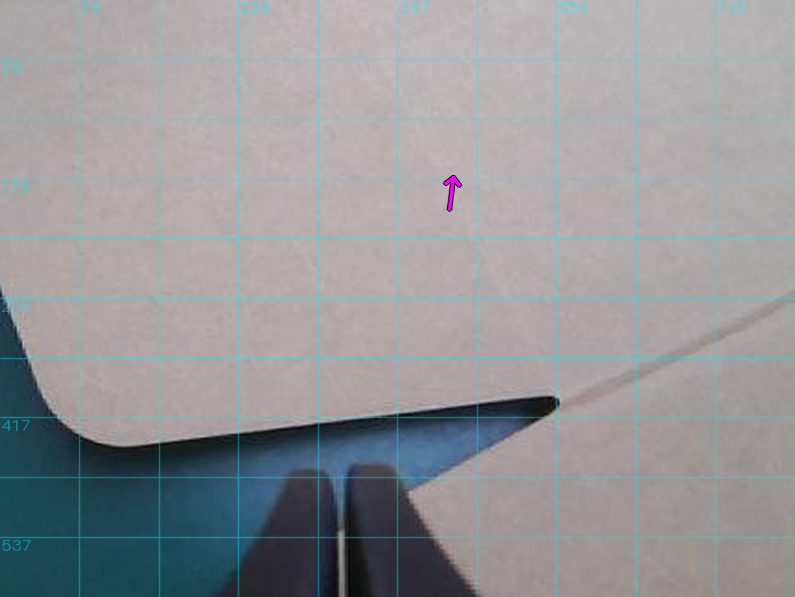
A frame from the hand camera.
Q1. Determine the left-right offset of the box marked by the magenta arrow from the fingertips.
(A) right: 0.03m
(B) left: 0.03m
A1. (A) right: 0.03m

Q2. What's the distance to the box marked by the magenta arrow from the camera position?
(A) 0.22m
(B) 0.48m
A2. (A) 0.22m

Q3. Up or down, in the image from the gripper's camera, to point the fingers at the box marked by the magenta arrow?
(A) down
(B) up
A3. (B) up

